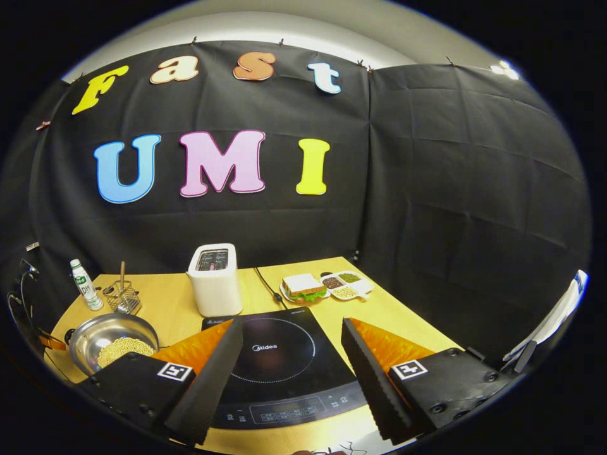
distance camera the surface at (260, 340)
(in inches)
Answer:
about 14.8 in
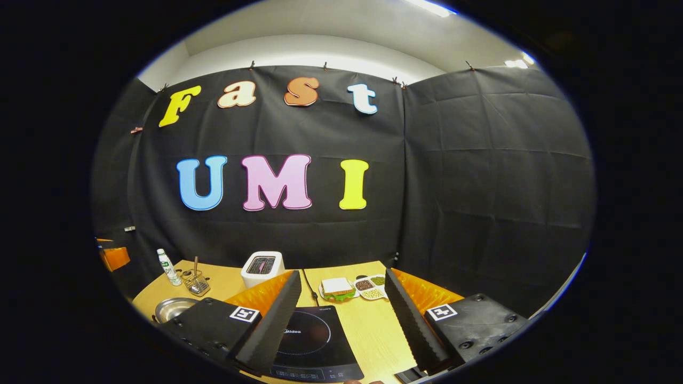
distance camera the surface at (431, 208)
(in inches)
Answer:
about 37.8 in
